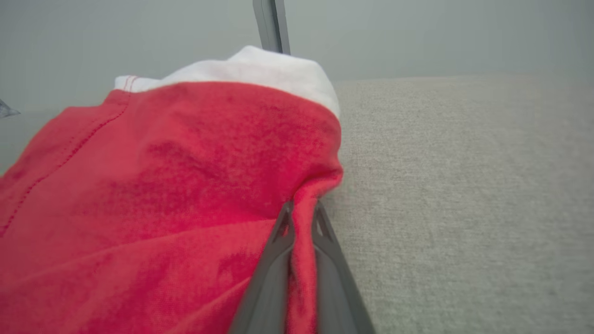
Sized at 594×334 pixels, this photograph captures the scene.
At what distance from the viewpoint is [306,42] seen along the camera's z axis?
510mm

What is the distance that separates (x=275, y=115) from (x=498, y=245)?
118mm

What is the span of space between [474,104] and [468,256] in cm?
16.0

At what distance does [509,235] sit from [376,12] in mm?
513

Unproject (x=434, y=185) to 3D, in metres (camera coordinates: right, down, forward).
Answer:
(0.080, -0.001, 0.133)

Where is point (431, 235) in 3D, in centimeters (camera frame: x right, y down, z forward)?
(6.5, 2.4, 11.1)

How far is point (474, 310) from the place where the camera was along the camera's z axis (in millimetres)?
88

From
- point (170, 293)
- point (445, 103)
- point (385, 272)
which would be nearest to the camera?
point (170, 293)

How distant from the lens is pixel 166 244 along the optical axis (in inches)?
3.39

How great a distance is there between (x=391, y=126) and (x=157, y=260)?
175 mm

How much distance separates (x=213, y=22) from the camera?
50.0 cm

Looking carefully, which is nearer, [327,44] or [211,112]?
[211,112]

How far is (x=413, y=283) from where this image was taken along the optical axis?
3.80 inches

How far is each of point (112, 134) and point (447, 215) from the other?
0.17 meters

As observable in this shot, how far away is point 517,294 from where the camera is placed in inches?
3.55

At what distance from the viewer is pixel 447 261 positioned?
10.2cm

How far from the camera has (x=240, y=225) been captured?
9.3 cm

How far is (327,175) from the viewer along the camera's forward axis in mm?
99

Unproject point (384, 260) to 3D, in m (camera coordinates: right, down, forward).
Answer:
(0.040, 0.034, 0.104)

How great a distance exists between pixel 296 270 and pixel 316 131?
53 mm

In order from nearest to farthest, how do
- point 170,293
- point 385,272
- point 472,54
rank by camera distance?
point 170,293 < point 385,272 < point 472,54

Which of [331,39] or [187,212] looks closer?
[187,212]

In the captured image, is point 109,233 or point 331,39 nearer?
point 109,233
